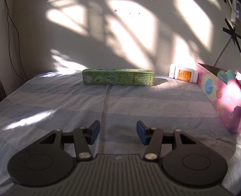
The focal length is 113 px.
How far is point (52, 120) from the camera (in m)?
0.187
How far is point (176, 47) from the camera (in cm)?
33.7
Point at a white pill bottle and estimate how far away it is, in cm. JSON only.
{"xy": [183, 74], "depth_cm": 32.7}
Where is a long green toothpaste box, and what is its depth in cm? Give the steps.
Position in the image: (118, 78)
Edge pixels: (82, 76), (153, 77)
Span in the image = sqrt((153 - 82)^2 + (77 - 76)^2) = 71 px
True span: about 19.8 cm
Distance from the camera = focal length * true span / span in the image = 113 * 19.8 / 71 = 31.5 cm
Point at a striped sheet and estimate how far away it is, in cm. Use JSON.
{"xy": [60, 103], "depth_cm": 23.7}
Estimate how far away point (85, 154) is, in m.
0.062
